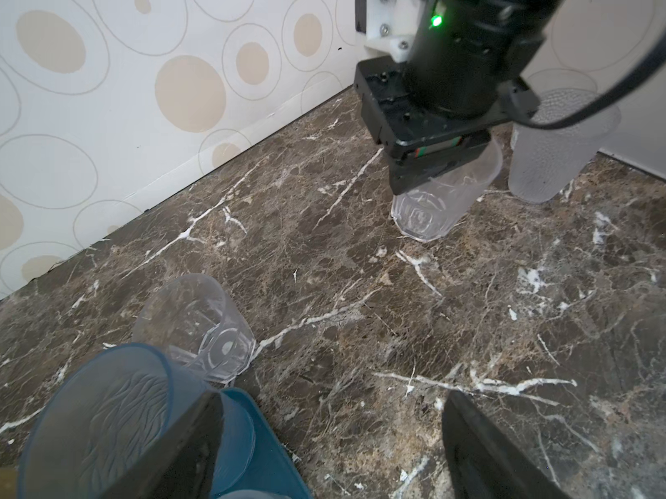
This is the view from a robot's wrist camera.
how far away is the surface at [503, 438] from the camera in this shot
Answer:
Around 2.9 in
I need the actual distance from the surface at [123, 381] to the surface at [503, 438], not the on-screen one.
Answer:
Around 8.5 in
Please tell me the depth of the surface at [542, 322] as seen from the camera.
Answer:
Around 10.7 in
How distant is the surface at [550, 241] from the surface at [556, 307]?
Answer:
Around 3.0 in
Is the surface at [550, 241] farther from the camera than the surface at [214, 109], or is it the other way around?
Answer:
The surface at [214, 109]
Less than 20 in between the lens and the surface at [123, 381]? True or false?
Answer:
True
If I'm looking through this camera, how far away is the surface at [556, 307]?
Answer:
Around 10.9 in
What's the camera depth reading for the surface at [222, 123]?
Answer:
Around 19.4 in
